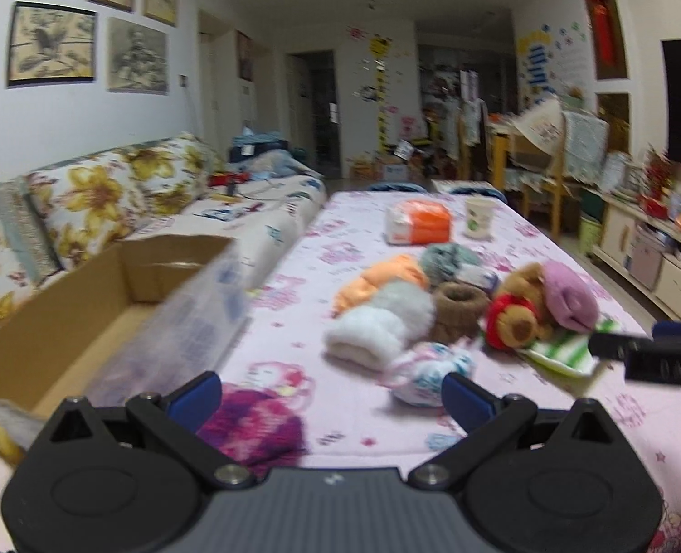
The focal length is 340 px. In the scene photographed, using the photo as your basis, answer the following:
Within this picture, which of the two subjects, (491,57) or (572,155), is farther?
(491,57)

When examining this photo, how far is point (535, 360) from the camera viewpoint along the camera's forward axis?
0.28 metres

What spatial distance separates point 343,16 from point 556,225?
3.15 metres

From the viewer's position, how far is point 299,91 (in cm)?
387.6

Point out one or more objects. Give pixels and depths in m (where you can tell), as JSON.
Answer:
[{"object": "open cardboard box", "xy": [86, 313], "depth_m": 0.326}, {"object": "paper cup", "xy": [478, 216], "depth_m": 0.610}, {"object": "floral pouch", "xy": [426, 375], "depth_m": 0.243}, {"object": "purple pouch", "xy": [566, 302], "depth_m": 0.276}, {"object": "teddy bear", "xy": [514, 316], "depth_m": 0.292}, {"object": "pink tablecloth", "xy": [358, 268]}]

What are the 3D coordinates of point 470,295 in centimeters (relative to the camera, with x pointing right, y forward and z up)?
(14.0, 34.7, -1.9)

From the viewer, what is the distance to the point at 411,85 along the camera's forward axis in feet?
11.47

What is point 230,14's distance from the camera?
86.43 inches

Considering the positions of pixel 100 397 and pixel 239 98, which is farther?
pixel 239 98

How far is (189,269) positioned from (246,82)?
10.207 feet

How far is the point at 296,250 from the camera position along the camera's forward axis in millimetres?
605

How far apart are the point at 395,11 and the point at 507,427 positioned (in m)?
4.06

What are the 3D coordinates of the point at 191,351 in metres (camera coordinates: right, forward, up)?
(-0.123, 0.258, -0.062)

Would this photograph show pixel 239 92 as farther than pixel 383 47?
No

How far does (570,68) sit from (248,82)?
2804 millimetres

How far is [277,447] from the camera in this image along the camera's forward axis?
195 mm

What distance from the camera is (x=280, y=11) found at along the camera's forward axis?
2.68 m

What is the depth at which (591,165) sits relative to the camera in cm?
148.6
